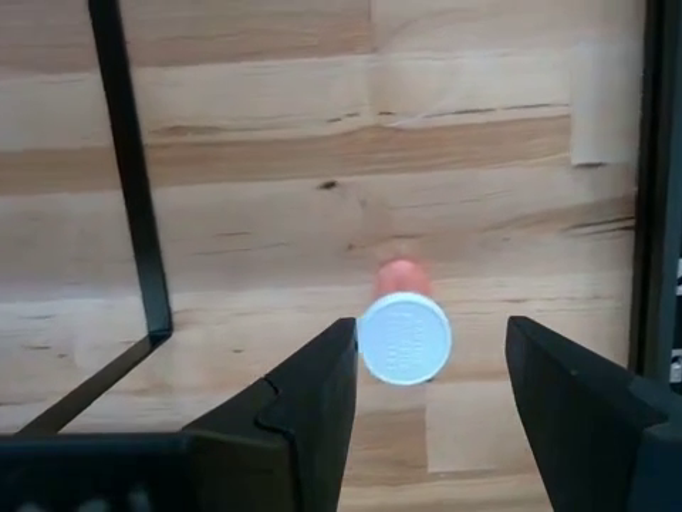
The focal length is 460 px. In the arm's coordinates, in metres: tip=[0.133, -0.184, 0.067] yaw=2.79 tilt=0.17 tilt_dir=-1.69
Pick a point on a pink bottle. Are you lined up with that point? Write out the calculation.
Pink bottle: at (405, 332)
Going straight down, the gripper lands at: (437, 316)
Offset right in the picture ≈ -0.008 m
Offset up in the picture ≈ -0.004 m
Picture right, in the arm's axes = (cos(yaw), sin(yaw)) = (cos(2.79), sin(2.79)) = (-0.939, 0.344)
Picture up, in the arm's axes = (-sin(yaw), cos(yaw)) = (-0.344, -0.939)
Move = offset right · picture right + offset up · picture up = -0.008 · (-0.939, 0.344) + (-0.004) · (-0.344, -0.939) = (0.009, 0.001) m
Target = tip + move = (0.133, -0.184) + (0.009, 0.001) = (0.142, -0.183) m
Length of the move = √(0.009² + 0.001²) = 0.009 m
Lined up (within 0.02 m)? 0.009 < 0.02, so yes
